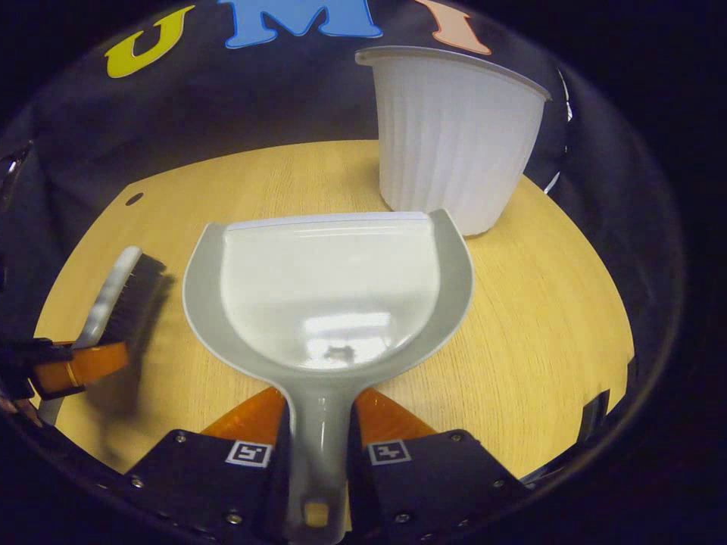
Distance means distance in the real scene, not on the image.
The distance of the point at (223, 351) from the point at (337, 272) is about 4.0 in.
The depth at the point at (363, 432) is 3.1 in.
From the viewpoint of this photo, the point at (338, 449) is 3.3 in away.
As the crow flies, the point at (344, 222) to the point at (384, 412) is 6.0 in.
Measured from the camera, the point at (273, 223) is 7.3 in away.
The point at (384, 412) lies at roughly 3.8 in from the camera.
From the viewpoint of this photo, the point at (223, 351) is 4.7 in away.
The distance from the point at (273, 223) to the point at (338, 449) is 7.3 in.
